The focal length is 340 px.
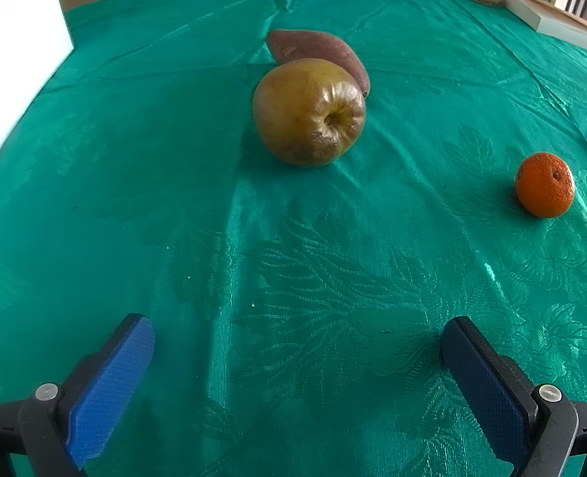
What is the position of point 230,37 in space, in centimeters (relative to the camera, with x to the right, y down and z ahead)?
(-5.1, -16.0, 23.7)

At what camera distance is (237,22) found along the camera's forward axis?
0.256 m

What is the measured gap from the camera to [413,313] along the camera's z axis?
11.5 centimetres

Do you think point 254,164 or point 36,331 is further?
point 254,164

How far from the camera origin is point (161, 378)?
102 mm

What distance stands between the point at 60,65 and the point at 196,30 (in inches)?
5.46

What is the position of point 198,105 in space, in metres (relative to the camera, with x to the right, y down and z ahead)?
(-0.055, -0.076, 0.183)

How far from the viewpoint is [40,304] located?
11.5 centimetres

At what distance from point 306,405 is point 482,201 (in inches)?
4.63

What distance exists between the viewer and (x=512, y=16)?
326 mm

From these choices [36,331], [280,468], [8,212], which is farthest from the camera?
[8,212]

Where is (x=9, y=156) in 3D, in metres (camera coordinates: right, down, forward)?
(-0.194, -0.053, 0.169)

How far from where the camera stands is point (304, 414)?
97mm

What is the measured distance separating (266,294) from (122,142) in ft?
0.397

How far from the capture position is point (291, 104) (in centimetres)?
12.3

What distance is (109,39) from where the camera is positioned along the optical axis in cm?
25.9

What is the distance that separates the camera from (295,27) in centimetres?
24.6

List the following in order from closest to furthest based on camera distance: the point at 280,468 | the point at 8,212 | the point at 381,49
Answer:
the point at 280,468 → the point at 8,212 → the point at 381,49

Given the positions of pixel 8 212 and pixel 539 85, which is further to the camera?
pixel 539 85

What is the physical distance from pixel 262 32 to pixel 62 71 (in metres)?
0.185

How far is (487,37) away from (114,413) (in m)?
0.394

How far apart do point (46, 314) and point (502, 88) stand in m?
0.308

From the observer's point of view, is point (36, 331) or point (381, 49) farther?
point (381, 49)
